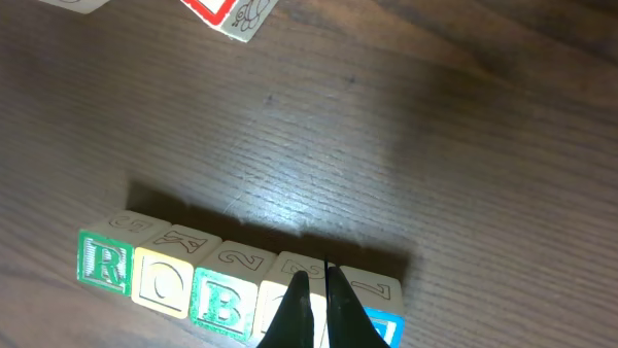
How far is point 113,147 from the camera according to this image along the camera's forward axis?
17.7 cm

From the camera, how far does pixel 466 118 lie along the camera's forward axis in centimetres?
13.9

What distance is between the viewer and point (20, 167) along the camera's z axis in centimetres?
19.3

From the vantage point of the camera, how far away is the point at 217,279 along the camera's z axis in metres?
0.144

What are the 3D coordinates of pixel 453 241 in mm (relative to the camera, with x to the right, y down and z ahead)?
(65, 30, 150)

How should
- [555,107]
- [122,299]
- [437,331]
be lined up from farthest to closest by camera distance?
[122,299]
[437,331]
[555,107]

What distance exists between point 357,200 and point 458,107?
0.059 metres

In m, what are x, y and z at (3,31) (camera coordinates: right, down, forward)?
(-0.162, -0.076, 0.177)

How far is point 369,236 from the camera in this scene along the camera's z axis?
0.516 feet

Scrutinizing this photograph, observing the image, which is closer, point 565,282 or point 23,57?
point 565,282

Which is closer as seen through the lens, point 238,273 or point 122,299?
point 238,273

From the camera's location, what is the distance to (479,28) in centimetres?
13.2

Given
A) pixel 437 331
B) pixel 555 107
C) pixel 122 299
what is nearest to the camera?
pixel 555 107

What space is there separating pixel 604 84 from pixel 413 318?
0.126 m

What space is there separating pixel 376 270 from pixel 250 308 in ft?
0.200

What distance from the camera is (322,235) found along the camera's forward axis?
6.37 inches

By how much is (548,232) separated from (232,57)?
0.521 ft

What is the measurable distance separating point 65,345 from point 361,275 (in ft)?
0.659

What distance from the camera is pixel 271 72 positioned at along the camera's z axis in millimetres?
152

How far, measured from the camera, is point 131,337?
200 millimetres

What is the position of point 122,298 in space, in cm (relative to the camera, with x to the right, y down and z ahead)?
(-11.1, 7.3, 19.6)

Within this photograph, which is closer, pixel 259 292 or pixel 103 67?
pixel 259 292

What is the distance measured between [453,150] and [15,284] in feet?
0.890
